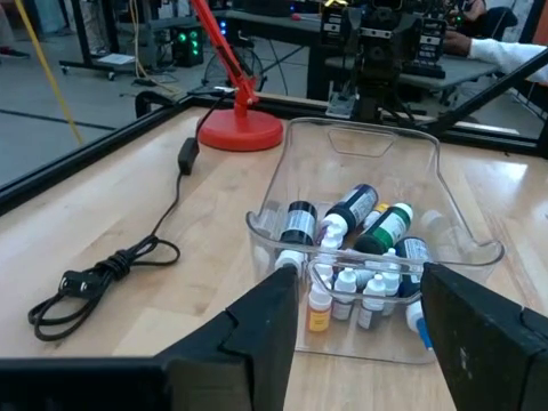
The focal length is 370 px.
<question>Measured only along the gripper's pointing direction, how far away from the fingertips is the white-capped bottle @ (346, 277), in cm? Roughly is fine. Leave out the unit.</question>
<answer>12</answer>
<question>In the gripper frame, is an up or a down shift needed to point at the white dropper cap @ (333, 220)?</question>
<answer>down</answer>
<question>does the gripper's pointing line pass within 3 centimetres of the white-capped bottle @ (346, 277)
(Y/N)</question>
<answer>N</answer>
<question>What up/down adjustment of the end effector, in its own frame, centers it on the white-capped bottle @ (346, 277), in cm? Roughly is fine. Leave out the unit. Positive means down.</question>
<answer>7</answer>
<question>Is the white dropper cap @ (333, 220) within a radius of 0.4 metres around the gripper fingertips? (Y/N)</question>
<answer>Y</answer>
